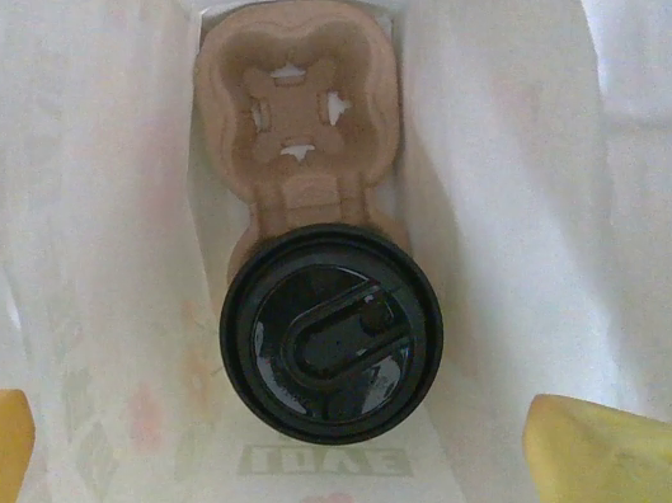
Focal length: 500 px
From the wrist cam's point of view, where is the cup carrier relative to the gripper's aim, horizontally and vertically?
Right 1.0 centimeters; up 1.1 centimeters.
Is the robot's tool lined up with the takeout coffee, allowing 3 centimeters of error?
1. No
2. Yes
1
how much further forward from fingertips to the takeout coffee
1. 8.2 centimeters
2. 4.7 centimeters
1
